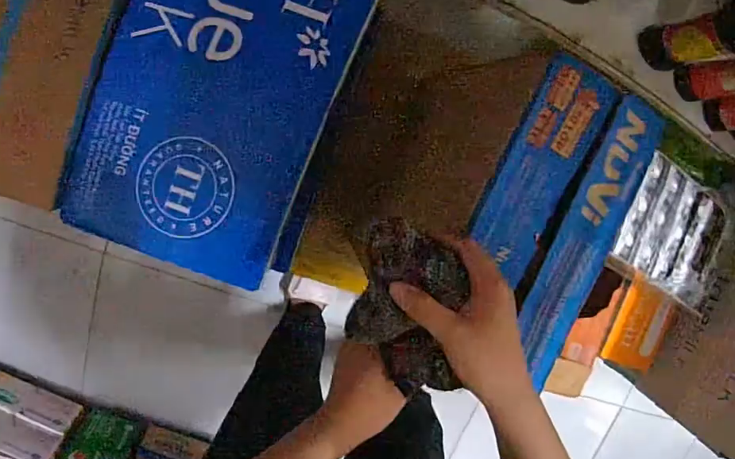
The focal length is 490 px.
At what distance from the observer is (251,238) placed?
1.713 ft

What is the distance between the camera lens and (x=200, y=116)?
0.49 m

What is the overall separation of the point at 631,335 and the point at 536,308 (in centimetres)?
44.3

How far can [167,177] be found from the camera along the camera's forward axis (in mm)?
495

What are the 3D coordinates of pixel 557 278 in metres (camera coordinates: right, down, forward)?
(0.153, 0.036, 0.371)

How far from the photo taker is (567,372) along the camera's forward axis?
670mm

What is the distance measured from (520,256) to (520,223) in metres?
0.03

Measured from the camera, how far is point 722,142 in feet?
2.02

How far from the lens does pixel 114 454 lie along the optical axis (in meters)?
0.86

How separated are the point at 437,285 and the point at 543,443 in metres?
0.13

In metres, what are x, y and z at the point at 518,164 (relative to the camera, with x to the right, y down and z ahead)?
(0.111, -0.050, 0.349)

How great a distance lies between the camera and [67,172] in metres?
0.47

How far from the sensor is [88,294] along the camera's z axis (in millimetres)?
1041

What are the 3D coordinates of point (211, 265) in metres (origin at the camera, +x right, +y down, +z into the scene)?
(-0.174, 0.038, 0.528)

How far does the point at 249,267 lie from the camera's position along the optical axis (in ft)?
1.75
